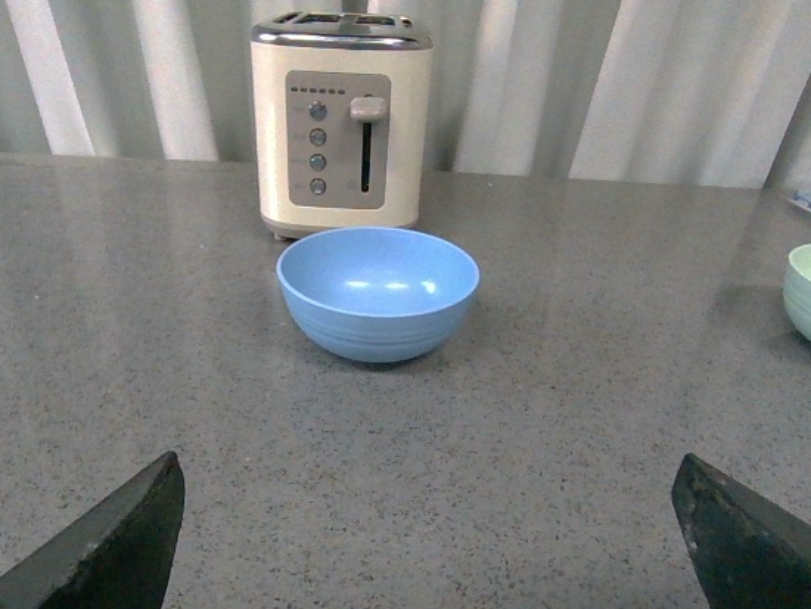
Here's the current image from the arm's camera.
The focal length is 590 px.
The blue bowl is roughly 5 inches across.
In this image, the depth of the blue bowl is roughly 18 inches.
